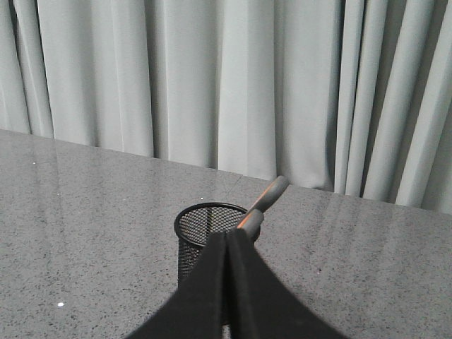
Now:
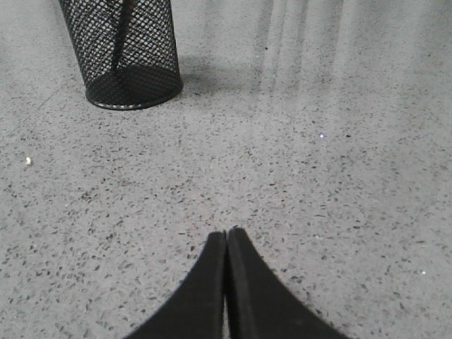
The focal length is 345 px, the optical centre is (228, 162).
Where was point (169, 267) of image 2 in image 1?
out of view
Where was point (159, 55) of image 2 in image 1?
hidden
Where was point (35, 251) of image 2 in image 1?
out of view
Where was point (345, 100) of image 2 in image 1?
out of view
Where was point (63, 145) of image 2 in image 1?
out of view
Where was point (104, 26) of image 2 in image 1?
hidden
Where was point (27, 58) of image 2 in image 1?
[134, 240]
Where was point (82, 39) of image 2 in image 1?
[185, 268]
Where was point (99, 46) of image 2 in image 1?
hidden
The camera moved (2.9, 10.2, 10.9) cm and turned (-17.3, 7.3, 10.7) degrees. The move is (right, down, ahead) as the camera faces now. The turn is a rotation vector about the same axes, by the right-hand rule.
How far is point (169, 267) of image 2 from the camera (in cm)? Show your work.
Same point in image 1: out of view, so can't triangulate
Depth by eye ≈ 15.6 cm
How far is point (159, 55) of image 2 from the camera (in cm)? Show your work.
Same point in image 1: hidden, so can't triangulate
Depth by eye ≈ 27.5 cm
